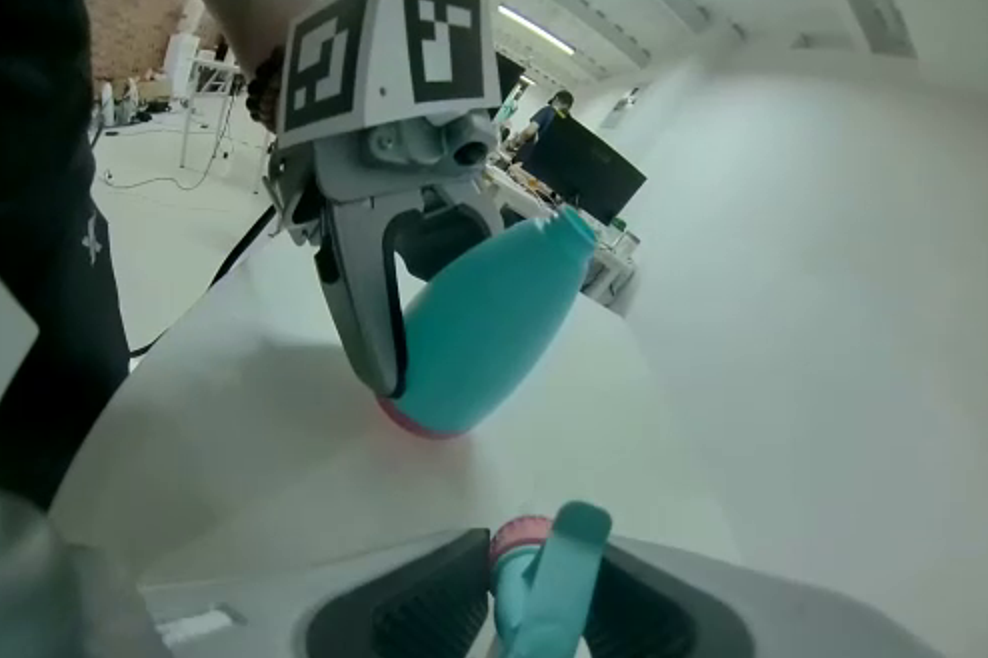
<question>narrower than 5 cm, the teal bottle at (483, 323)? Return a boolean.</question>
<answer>False</answer>
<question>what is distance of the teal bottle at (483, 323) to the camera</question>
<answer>132 mm.</answer>
